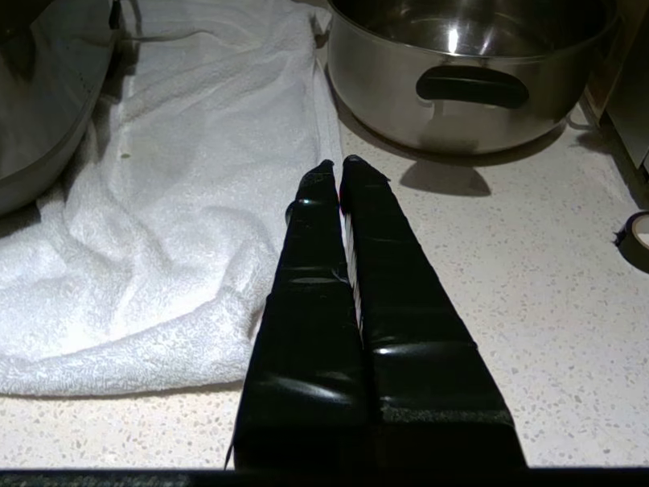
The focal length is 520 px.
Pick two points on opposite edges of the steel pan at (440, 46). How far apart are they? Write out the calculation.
Physical span ~ 21.8 cm
Opposite edges: (328, 46), (595, 46)
Span in the image = 595 - 328 = 267 px
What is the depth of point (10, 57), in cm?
32.9
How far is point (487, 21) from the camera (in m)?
0.56
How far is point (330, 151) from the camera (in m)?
0.47
